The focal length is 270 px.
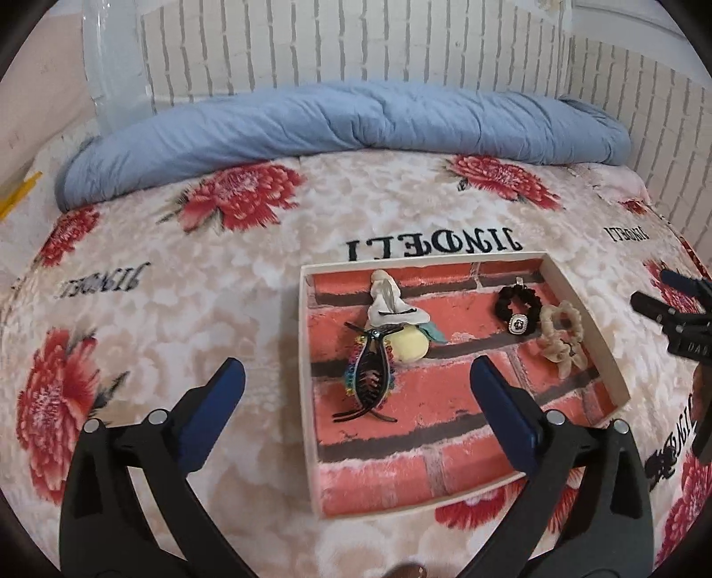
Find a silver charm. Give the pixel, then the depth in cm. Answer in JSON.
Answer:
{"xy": [518, 324], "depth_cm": 26.1}

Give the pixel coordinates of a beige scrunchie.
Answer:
(560, 338)

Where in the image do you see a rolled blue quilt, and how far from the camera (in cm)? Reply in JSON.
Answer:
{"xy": [347, 119], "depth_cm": 54.0}

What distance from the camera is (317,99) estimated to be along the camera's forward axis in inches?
21.25

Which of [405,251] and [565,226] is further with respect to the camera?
[565,226]

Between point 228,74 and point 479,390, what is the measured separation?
110.1cm

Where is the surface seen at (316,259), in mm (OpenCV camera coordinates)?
(-49, -30, 343)

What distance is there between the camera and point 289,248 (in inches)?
14.09

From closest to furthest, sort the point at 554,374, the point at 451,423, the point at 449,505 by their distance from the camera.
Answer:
the point at 449,505 → the point at 451,423 → the point at 554,374

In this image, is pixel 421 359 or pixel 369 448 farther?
pixel 421 359

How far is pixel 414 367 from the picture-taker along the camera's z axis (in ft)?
0.794

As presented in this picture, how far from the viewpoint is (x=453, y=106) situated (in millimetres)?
592

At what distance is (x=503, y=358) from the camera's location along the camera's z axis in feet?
0.806

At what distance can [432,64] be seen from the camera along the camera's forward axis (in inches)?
30.43

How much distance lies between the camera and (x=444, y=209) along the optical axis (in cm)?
42.5

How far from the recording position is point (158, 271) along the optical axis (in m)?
0.326

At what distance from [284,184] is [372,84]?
1.416 feet

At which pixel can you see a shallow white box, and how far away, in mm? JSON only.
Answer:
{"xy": [588, 323], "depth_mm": 243}

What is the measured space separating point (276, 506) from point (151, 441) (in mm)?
161

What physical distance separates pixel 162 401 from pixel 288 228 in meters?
0.288

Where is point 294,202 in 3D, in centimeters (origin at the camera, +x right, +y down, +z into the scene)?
(-10.3, -13.7, 44.7)
